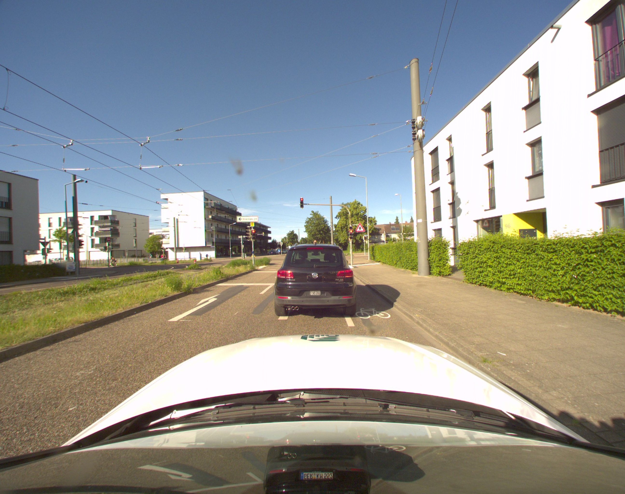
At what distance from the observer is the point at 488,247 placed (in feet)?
23.3

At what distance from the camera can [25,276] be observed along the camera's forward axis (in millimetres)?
17777

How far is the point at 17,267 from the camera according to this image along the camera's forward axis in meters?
17.3

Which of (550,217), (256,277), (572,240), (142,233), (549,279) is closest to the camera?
(572,240)

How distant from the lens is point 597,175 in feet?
24.2

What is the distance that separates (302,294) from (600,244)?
559 centimetres

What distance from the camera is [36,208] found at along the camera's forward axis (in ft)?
72.1

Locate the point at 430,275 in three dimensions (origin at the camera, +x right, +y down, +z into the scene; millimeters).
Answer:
(5039, 1327, 10414)

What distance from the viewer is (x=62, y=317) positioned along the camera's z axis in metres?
4.84

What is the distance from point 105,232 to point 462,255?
76407 millimetres

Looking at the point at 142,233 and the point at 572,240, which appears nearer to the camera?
the point at 572,240

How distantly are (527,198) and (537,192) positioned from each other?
1.33 ft

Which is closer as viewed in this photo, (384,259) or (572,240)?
(572,240)

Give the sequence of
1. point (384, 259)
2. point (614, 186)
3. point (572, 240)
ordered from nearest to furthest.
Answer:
1. point (572, 240)
2. point (614, 186)
3. point (384, 259)

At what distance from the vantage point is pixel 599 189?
719cm

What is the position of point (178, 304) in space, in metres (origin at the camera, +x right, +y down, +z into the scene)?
(-3.92, 1.64, 6.62)

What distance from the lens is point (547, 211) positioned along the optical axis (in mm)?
8789

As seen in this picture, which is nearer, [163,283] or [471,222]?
[163,283]

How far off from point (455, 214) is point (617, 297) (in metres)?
11.5

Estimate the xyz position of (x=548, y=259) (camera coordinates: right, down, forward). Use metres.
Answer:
(5.31, 0.32, 5.35)

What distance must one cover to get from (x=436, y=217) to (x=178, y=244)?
191 feet

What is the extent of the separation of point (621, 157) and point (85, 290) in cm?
1920

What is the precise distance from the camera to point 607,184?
6987 mm
